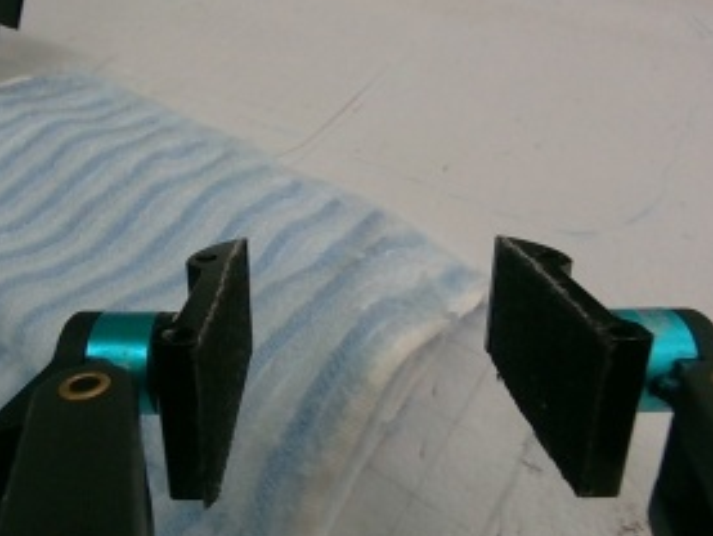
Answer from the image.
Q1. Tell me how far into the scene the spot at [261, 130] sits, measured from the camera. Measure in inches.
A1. 10.0 inches.

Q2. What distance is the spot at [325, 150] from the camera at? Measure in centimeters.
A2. 24.2 centimeters.

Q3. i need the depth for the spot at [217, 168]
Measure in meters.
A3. 0.235 meters.

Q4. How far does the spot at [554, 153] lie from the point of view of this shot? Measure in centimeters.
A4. 23.4 centimeters.

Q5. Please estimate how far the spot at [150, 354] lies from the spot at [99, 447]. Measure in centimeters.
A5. 2.0 centimeters.

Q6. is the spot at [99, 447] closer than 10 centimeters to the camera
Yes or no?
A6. Yes.

